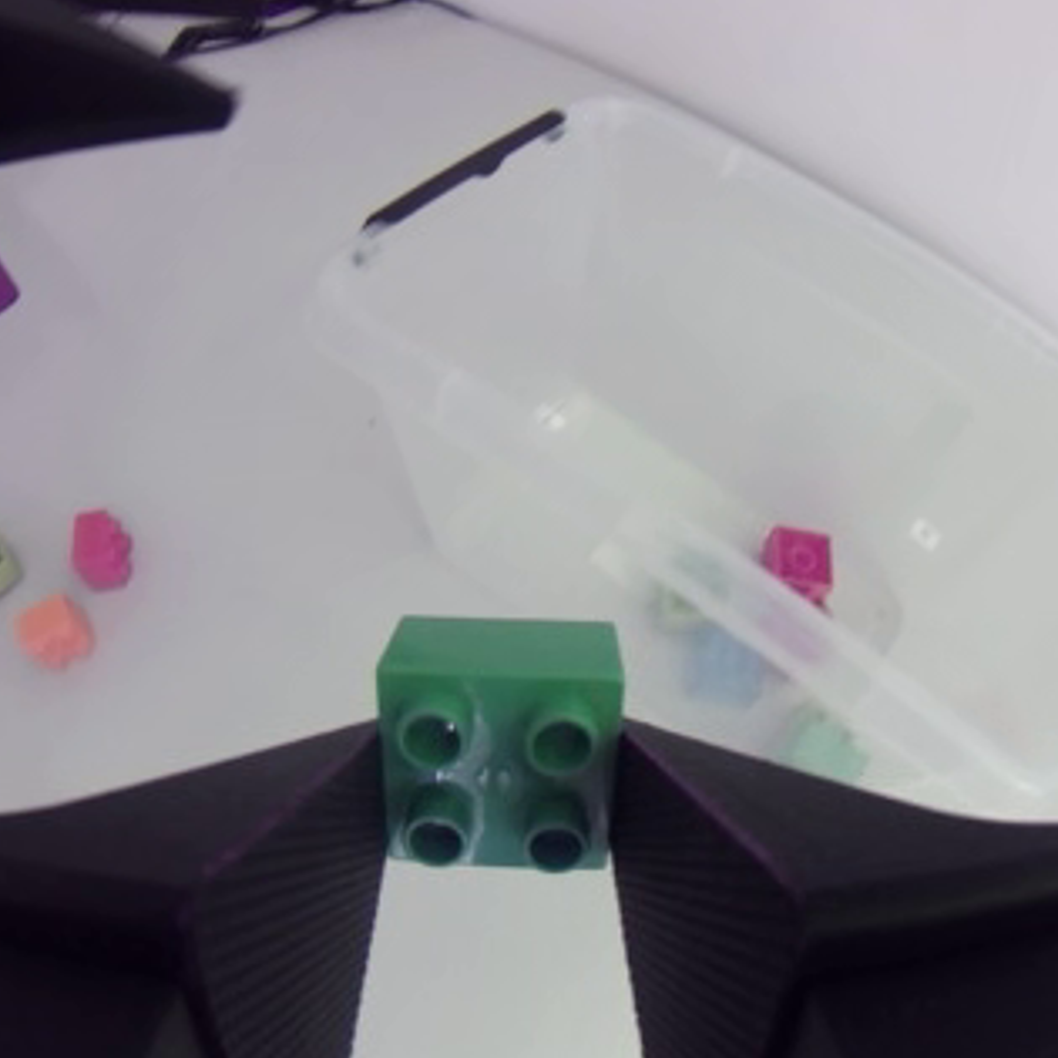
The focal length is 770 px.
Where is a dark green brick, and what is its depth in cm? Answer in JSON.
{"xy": [498, 740], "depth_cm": 9.6}
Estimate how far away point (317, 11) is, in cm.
72.9
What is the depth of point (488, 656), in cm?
9.9
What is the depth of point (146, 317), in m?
0.47
